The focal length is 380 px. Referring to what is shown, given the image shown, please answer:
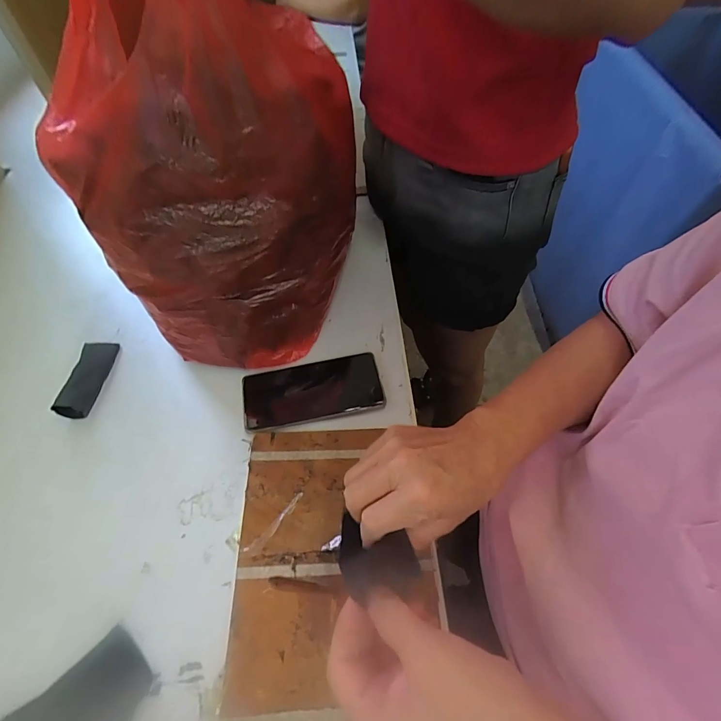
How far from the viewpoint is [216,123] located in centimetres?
27.9

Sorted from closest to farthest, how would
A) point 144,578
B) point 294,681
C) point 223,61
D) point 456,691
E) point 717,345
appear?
point 456,691
point 717,345
point 223,61
point 294,681
point 144,578

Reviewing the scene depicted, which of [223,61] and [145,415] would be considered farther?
[145,415]

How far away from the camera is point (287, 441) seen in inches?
16.38

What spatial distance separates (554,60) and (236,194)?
32.3cm

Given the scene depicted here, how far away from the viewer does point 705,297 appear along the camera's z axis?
0.223 meters

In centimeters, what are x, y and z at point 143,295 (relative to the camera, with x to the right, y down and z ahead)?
(-22.7, -6.8, 40.1)

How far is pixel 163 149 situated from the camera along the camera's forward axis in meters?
0.288

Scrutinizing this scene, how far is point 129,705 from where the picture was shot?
30.6 cm

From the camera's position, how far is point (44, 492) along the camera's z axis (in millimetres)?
397

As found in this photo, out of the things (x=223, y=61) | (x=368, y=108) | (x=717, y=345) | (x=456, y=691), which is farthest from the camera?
(x=368, y=108)

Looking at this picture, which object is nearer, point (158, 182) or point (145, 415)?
point (158, 182)

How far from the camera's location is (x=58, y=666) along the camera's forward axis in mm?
317

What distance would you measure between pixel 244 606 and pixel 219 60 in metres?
0.421

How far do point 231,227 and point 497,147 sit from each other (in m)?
0.314

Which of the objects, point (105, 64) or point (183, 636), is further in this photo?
point (183, 636)

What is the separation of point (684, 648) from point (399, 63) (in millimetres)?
476

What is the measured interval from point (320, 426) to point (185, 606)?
203mm

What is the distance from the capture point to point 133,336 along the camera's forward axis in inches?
19.69

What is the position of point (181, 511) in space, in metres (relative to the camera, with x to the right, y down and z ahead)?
(-0.181, 0.153, 0.388)

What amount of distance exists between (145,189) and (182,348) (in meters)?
0.195

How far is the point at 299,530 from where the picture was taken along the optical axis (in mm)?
366

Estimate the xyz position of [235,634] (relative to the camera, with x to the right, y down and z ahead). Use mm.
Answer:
(-105, 231, 323)
